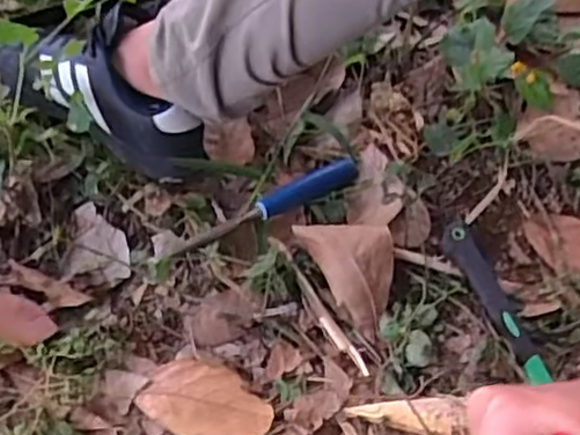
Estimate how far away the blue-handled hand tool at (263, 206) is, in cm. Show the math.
Edges: (159, 258), (358, 169)
Real size parallel to the image plane: about 21.0 cm
Apparent size = sqrt((358 - 159)^2 + (258 - 169)^2) = 218 px
Focal length: about 730 px
Depth = focal length * real size / apparent size = 730 * 21.0 / 218 = 70.3 cm
